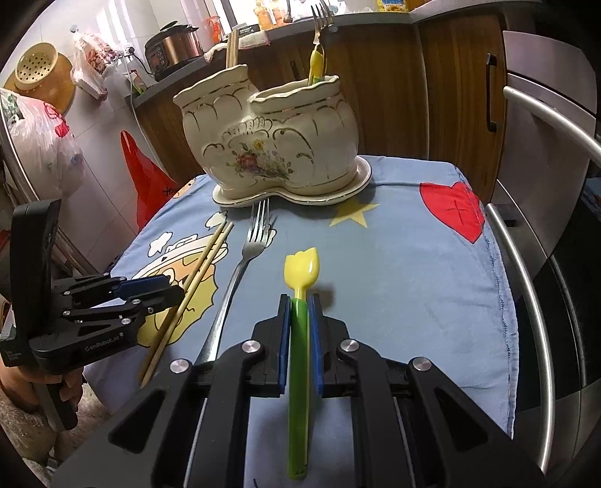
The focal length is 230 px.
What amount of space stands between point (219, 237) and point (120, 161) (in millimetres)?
907

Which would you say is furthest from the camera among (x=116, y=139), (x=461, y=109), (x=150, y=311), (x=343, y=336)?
(x=116, y=139)

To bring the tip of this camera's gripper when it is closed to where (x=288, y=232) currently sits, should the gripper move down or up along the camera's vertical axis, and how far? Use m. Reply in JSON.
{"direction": "up", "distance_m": 0.050}

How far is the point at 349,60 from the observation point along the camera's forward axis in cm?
55.6

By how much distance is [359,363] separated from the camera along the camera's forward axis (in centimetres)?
6.7

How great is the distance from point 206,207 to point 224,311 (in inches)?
6.82

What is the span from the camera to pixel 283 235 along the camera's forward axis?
0.699 feet

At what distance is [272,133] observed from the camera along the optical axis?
6.54 inches

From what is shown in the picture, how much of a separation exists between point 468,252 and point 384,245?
0.072 m

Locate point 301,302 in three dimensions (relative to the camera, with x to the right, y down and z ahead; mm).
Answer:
(2, 30, 121)

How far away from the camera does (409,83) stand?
566 mm

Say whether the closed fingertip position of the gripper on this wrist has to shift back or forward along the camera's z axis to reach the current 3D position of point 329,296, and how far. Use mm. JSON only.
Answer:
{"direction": "forward", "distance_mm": 27}

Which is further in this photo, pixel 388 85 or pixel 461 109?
pixel 388 85

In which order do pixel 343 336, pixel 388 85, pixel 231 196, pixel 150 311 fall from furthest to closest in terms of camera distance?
pixel 388 85
pixel 231 196
pixel 150 311
pixel 343 336

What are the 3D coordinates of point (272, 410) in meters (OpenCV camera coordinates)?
(-0.015, 0.096, 0.109)

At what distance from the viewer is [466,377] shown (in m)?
0.088

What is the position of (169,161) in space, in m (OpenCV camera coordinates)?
(-0.631, -0.418, 0.962)

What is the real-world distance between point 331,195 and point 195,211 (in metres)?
0.194

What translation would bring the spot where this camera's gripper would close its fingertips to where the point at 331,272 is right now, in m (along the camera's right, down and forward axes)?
(0.024, -0.017, 0.041)

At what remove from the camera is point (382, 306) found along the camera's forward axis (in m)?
0.139

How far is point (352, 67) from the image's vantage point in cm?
57.4

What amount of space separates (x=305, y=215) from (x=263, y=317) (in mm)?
109

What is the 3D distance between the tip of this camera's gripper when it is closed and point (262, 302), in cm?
4.7

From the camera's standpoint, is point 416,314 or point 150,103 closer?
point 416,314

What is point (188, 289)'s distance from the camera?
0.196 meters

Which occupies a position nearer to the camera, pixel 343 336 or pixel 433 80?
pixel 343 336

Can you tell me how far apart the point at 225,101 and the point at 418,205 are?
0.200 metres
